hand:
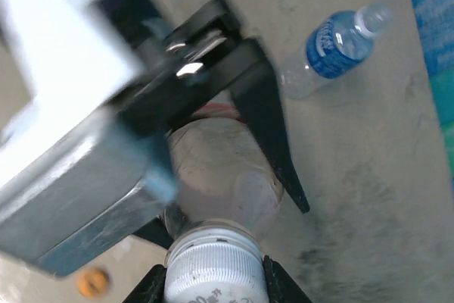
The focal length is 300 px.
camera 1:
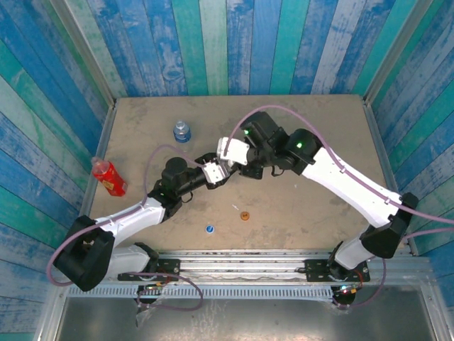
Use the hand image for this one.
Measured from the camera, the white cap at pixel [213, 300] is 3 inches away.
